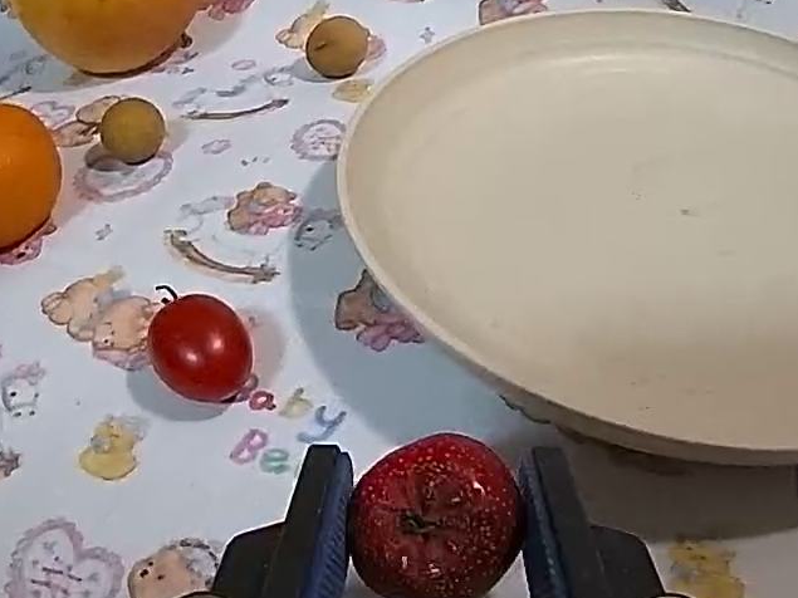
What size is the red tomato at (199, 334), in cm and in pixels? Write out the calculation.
Actual size ≈ 2.5 cm
Edges: (199, 294), (199, 402)
Apparent size = 402 − 294 = 108 px
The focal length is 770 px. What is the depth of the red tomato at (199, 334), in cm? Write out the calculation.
Distance from the camera = focal length × actual size ÷ apparent size = 770 × 2.5 ÷ 108 = 17.8 cm
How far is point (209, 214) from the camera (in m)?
0.231
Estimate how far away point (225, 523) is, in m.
0.151
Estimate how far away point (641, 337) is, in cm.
18.1
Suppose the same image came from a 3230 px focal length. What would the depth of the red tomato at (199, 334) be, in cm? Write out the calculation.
Distance from the camera = focal length × actual size ÷ apparent size = 3230 × 2.5 ÷ 108 = 74.8 cm
